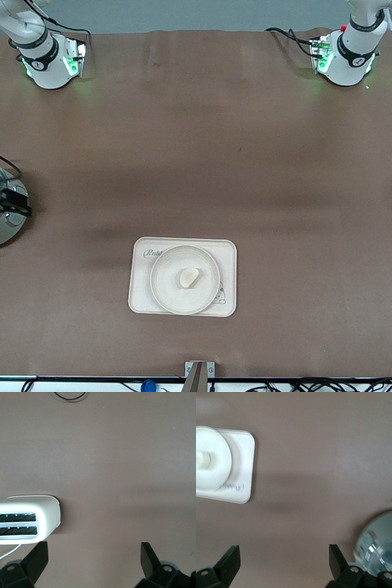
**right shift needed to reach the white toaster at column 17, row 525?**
no

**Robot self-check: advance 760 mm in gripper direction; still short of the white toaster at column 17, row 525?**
no

